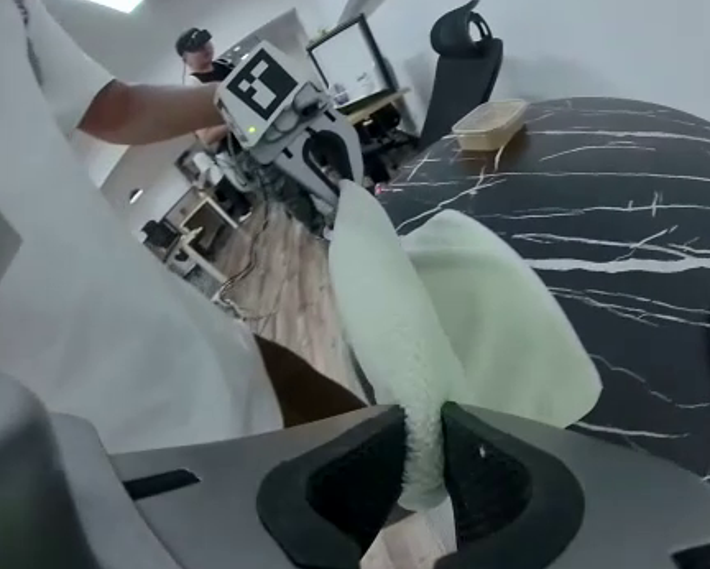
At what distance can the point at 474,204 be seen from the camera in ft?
1.066

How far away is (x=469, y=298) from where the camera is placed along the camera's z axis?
23.3 cm

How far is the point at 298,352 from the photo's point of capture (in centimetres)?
141.5

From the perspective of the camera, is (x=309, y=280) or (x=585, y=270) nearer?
(x=585, y=270)

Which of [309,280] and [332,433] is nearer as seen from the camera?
[332,433]

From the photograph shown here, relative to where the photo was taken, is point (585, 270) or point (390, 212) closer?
point (585, 270)

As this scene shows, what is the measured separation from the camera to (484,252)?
250mm

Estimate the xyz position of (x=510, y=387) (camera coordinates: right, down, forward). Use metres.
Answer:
(0.121, 0.086, 0.165)

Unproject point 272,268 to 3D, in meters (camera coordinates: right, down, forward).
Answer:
(-0.753, -0.139, 2.290)

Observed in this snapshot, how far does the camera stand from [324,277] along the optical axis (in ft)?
5.641

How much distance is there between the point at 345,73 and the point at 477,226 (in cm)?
143.8

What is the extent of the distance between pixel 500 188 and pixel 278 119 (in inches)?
12.14

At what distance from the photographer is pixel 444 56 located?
698mm

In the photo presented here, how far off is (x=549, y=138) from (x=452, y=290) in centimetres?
36.9

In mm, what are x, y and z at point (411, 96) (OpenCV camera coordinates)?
(404, -1642, 1815)

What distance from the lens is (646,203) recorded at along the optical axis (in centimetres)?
15.6

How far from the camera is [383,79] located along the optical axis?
111.9 centimetres

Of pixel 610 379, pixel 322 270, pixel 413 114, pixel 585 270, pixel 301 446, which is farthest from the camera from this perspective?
pixel 413 114

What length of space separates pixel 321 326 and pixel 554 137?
134.4 centimetres

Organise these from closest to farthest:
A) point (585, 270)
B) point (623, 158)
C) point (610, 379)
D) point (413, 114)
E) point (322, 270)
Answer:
point (610, 379) < point (585, 270) < point (623, 158) < point (322, 270) < point (413, 114)

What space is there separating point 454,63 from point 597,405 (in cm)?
103.3

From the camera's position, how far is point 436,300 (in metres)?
0.255

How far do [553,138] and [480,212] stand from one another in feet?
0.780
